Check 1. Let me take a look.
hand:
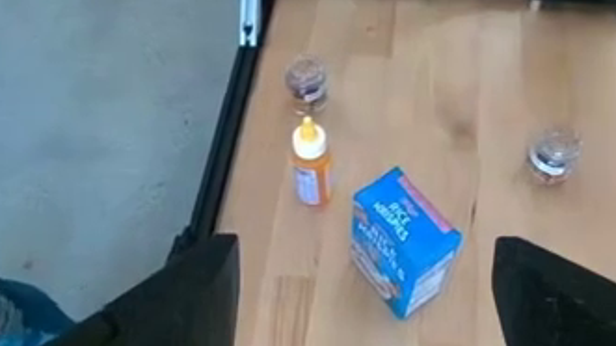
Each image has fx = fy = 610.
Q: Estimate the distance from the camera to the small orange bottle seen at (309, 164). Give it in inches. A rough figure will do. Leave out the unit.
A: 20
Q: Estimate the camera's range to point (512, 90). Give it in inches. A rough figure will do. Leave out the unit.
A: 25
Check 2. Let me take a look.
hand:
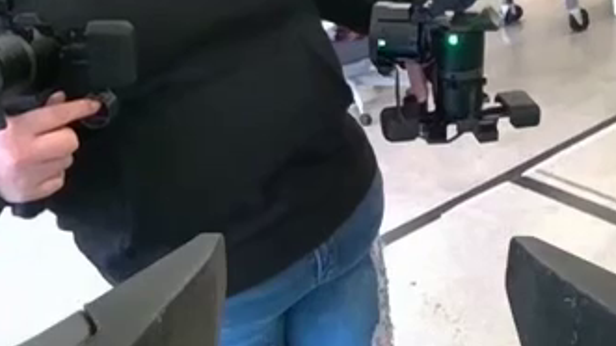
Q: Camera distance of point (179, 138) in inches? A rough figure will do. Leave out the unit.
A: 22
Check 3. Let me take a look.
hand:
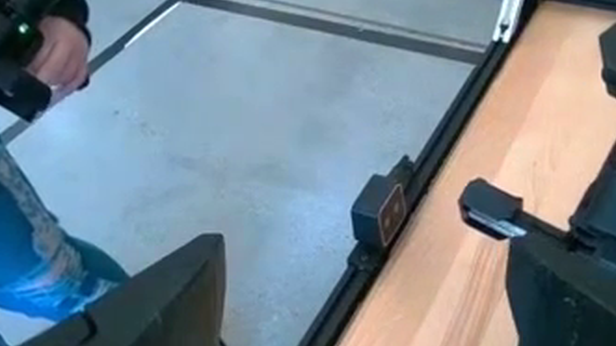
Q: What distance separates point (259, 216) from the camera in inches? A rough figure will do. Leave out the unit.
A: 67
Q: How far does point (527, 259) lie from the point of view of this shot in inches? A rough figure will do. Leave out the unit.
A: 4
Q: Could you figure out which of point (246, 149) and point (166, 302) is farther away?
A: point (246, 149)
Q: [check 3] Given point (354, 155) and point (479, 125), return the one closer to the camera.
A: point (479, 125)
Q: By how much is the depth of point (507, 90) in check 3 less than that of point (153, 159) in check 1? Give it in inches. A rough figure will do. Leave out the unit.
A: 37
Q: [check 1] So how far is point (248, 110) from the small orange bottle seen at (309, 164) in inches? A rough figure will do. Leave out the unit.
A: 6
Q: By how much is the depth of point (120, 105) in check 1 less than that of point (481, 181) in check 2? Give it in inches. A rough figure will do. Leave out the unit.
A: 31
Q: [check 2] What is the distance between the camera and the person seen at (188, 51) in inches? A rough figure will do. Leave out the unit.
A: 22
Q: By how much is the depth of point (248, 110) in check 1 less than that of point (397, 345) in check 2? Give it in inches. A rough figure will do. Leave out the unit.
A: 45
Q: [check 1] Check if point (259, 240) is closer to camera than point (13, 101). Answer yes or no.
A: Yes
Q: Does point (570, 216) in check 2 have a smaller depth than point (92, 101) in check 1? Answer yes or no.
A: No
